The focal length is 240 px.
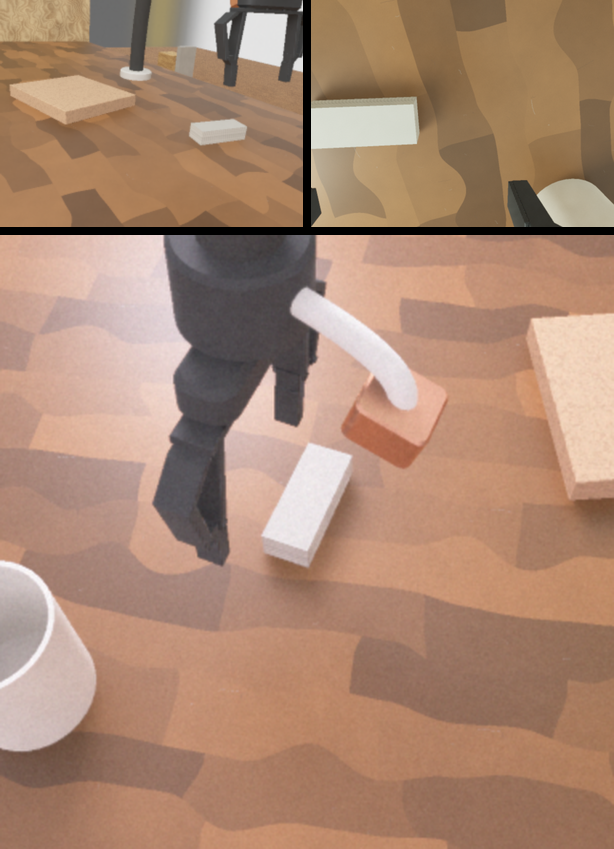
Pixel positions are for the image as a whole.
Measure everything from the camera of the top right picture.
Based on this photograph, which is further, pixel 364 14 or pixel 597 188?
pixel 597 188

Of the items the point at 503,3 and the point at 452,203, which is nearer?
the point at 503,3

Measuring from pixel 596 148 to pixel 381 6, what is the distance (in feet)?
0.786

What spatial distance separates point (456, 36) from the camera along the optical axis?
0.202 metres

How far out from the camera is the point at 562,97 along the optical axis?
228 millimetres

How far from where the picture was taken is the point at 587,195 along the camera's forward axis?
233mm

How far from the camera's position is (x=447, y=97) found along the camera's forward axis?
0.719ft

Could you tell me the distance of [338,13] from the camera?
0.190 m

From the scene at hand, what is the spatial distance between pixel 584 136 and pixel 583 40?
0.093 m

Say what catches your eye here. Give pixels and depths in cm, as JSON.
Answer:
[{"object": "block", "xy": [361, 122], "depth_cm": 19.6}]

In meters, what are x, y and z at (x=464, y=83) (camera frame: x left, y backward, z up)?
(-0.002, -0.216, 0.027)

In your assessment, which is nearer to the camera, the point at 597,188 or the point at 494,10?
the point at 494,10

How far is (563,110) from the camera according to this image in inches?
9.14

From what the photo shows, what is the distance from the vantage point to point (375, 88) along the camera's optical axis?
211 millimetres

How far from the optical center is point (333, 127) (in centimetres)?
19.6

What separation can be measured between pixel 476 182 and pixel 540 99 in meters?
0.105

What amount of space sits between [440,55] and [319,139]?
12.2 centimetres

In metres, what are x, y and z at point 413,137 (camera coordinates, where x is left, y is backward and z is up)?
(0.042, -0.204, -0.020)
